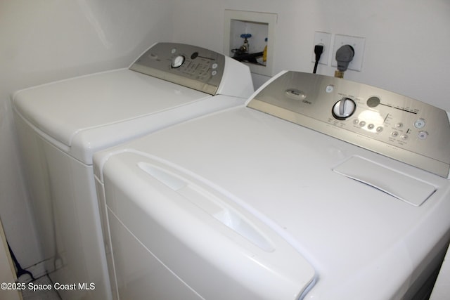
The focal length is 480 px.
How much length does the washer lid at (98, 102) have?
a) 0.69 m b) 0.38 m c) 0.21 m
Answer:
a
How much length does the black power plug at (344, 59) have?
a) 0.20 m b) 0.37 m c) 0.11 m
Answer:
c
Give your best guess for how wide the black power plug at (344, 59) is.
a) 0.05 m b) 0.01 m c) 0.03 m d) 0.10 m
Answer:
a
